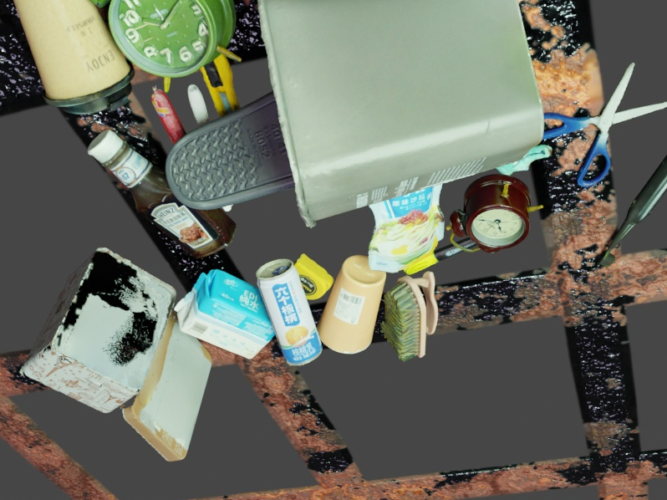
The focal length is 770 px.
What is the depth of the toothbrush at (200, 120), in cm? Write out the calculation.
Edge pixels: (191, 84), (230, 209)
Physical size parallel to the image plane ≈ 15.3 cm
Size in the image = √((230 − 191)² + (209 − 84)²) = 131 px
Depth = focal length × physical size / size in the image = 770 × 15.3 / 131 = 89.9 cm
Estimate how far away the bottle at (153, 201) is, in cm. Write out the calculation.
Edge pixels: (91, 141), (226, 246)
Physical size parallel to the image plane ≈ 20.5 cm
Size in the image = √((226 − 91)² + (246 − 141)²) = 171 px
Depth = focal length × physical size / size in the image = 770 × 20.5 / 171 = 92.3 cm
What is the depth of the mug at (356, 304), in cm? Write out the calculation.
Edge pixels: (363, 255), (339, 352)
Physical size parallel to the image plane ≈ 13.5 cm
Size in the image = √((363 − 339)² + (352 − 255)²) = 100 px
Depth = focal length × physical size / size in the image = 770 × 13.5 / 100 = 104.0 cm
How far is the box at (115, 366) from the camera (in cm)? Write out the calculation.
Edge pixels: (54, 307), (204, 396)
Physical size parallel to the image plane ≈ 23.3 cm
Size in the image = √((204 − 54)² + (396 − 307)²) = 174 px
Depth = focal length × physical size / size in the image = 770 × 23.3 / 174 = 103.1 cm
